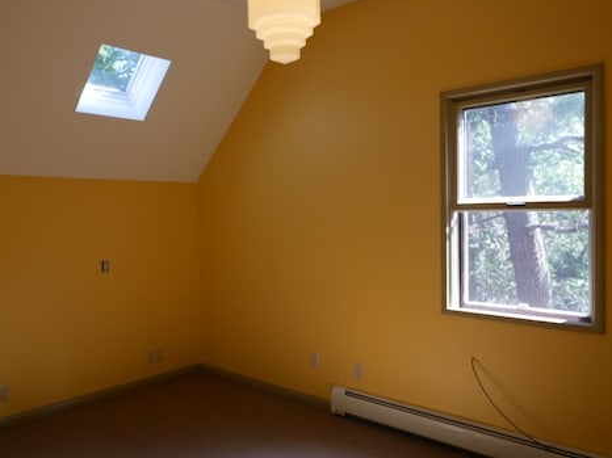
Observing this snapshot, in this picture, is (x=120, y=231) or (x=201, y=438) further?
(x=120, y=231)

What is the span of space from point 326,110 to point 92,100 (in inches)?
73.0

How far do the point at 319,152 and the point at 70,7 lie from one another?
2029 millimetres

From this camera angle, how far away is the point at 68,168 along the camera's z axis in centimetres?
428

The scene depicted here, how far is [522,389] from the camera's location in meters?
3.32

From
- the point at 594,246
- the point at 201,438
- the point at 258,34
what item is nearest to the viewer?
the point at 258,34

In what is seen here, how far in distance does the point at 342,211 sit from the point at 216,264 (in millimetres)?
1650

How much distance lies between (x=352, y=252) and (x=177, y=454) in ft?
6.17

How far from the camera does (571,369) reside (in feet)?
10.3

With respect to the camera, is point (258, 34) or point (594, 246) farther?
point (594, 246)

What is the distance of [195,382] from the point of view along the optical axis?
503 centimetres

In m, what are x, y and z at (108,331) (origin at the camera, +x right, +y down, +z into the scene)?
(-1.74, 0.90, 4.63)

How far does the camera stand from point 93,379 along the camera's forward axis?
453 centimetres

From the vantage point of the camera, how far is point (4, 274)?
394cm

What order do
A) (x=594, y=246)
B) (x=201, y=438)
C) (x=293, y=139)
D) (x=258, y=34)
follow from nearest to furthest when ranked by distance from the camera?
(x=258, y=34), (x=594, y=246), (x=201, y=438), (x=293, y=139)

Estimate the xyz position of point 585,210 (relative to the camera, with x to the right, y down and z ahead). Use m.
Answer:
(1.58, -0.10, 3.12)

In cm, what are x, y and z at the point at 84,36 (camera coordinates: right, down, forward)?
(-147, -128, 348)

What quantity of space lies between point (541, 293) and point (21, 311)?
370 cm

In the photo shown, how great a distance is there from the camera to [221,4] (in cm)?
396

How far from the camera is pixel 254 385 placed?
488 cm

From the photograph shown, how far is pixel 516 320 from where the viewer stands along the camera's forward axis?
332 centimetres

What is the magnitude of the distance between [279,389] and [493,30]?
326cm
